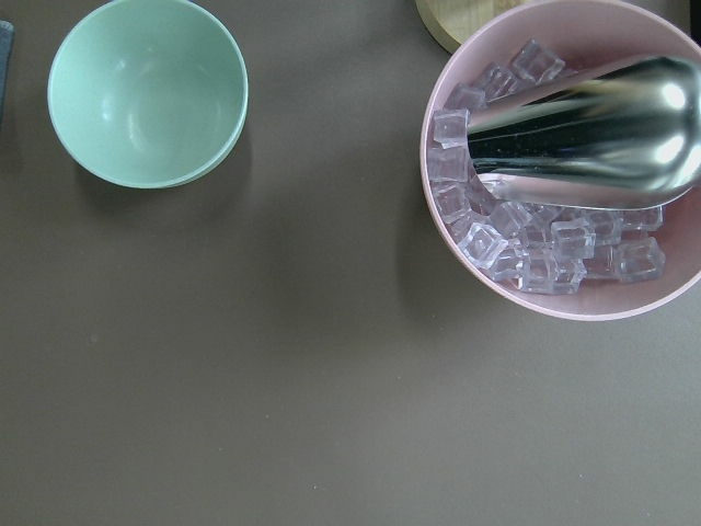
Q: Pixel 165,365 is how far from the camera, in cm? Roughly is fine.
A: 38 cm
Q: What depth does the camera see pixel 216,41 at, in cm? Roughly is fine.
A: 35 cm
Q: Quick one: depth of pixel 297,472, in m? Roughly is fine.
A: 0.38 m
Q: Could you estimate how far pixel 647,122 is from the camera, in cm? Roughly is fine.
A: 29 cm
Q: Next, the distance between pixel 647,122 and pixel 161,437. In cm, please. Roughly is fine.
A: 39 cm
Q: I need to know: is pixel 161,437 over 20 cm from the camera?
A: yes
